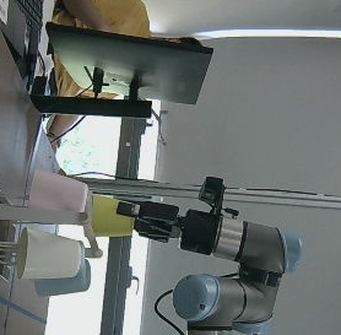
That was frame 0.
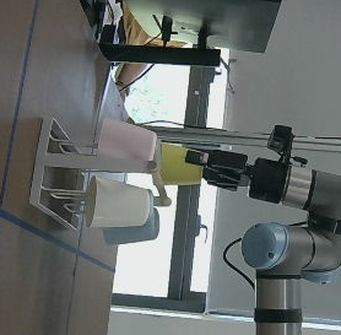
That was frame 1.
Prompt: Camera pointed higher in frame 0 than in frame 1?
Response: yes

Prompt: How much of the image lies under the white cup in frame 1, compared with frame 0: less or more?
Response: more

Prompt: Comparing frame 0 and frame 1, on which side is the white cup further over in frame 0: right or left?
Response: left

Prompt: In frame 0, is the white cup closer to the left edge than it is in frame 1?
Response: yes

